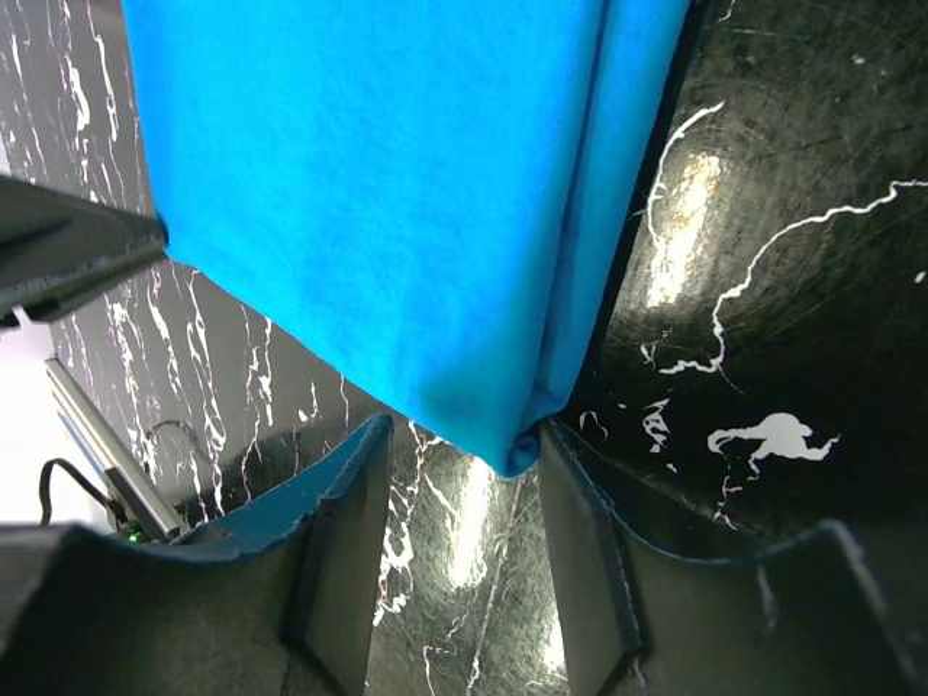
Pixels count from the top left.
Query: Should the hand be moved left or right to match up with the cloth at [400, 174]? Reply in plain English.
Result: The cloth at [400, 174] is positioned to the gripper's left.
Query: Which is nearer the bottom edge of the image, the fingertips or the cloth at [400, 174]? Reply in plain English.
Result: The fingertips are closer to the bottom edge than the cloth at [400, 174].
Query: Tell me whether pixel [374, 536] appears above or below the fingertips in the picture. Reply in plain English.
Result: Pixel [374, 536] appears below the fingertips in the picture.
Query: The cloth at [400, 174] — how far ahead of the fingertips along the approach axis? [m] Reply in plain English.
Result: The approach depth from the fingertips to the cloth at [400, 174] is about 0.042 m.
